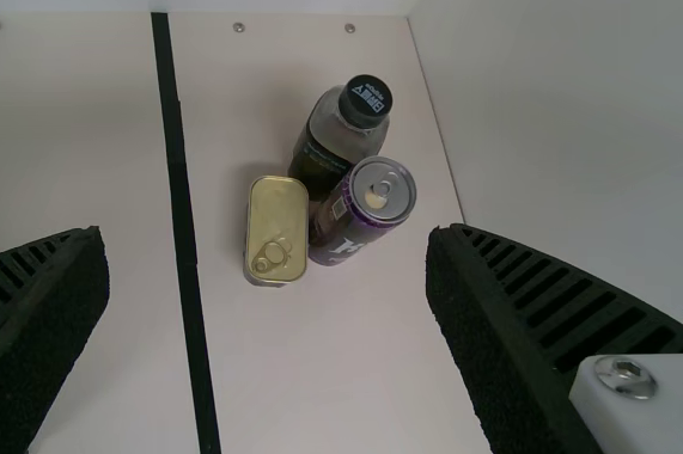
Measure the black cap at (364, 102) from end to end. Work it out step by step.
Real size ≈ 4.1 cm
Edges: (354, 124), (377, 78)
Size in pixels = sqrt((377 - 354)^2 + (124 - 78)^2) = 51 px
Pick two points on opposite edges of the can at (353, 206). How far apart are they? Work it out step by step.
Real size ≈ 5.3 cm
Edges: (338, 183), (375, 239)
Size in pixels = sqrt((375 - 338)^2 + (239 - 183)^2) = 67 px
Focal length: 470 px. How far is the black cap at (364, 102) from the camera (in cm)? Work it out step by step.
Distance from the camera = focal length * real size / size in pixels = 470 * 4.1 / 51 = 37.8 cm
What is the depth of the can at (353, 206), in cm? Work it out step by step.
Distance from the camera = focal length * real size / size in pixels = 470 * 5.3 / 67 = 37.2 cm
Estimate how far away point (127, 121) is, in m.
0.483
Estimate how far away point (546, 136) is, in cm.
42.1
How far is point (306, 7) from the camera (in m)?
0.571
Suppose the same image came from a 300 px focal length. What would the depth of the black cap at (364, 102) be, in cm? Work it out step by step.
Distance from the camera = focal length * real size / size in pixels = 300 * 4.1 / 51 = 24.1 cm
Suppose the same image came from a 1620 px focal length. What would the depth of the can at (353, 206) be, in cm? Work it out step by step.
Distance from the camera = focal length * real size / size in pixels = 1620 * 5.3 / 67 = 128.1 cm
